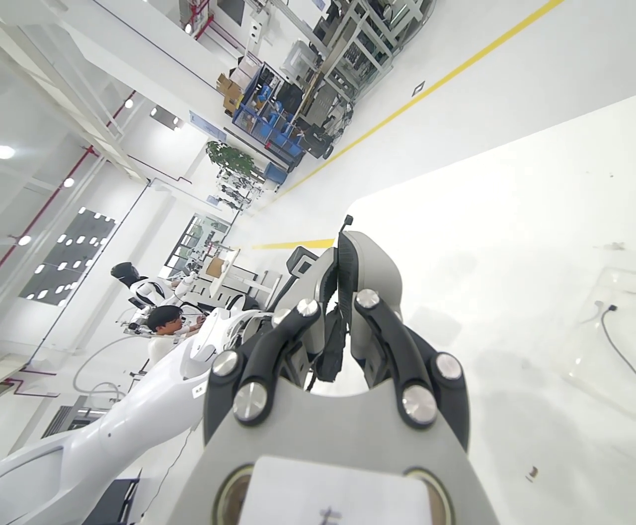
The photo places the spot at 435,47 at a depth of 2.29 meters.
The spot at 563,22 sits 1.20 meters from the camera.
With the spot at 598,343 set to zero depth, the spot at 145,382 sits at 0.13 meters.
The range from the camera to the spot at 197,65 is 4.08 meters.
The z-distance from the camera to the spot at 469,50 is 1.79 meters.
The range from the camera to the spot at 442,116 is 1.68 meters.
